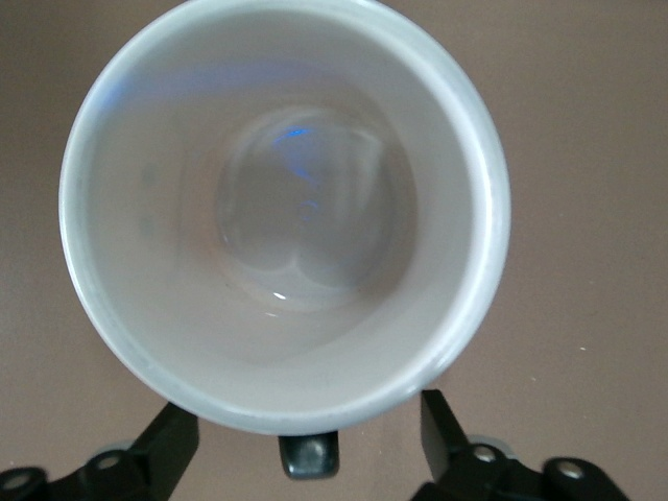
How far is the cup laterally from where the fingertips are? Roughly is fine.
10mm left
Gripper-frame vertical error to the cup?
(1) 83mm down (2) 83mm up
(2)
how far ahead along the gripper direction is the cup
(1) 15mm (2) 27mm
(1)
